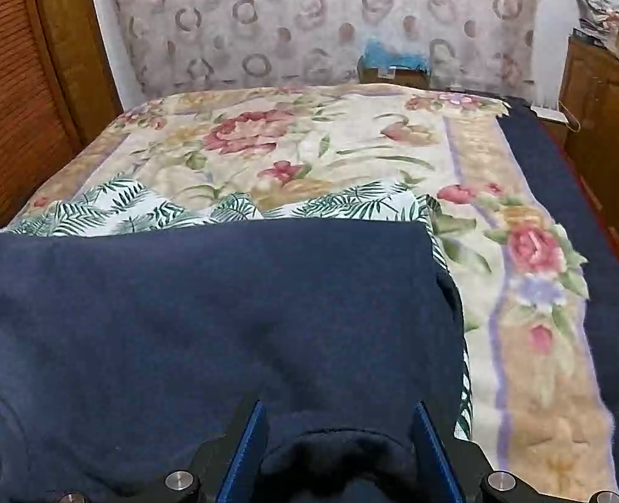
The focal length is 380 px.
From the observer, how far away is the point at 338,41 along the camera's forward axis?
1.668 m

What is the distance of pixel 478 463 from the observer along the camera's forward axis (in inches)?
2.89

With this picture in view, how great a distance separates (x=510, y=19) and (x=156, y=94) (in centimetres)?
187.5

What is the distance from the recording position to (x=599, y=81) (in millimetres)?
1209

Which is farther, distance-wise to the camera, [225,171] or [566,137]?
[566,137]

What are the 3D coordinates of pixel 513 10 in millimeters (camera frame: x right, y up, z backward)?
(920, 1209, -1372)

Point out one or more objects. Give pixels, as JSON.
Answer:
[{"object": "plain navy-blue knit garment", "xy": [170, 312]}]

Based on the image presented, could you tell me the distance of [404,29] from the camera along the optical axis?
1.575 m

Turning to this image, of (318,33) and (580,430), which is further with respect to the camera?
(318,33)

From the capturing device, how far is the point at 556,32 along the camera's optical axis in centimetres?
141.7

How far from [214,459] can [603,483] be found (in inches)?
20.32

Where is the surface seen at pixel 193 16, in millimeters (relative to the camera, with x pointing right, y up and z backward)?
(-598, 1217, -1625)

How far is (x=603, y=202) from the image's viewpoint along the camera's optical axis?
4.188ft

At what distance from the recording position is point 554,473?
1.113ft

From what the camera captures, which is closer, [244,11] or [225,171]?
[225,171]

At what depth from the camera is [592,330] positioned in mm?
480

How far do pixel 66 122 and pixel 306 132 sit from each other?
792mm

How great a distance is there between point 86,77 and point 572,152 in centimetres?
220.4
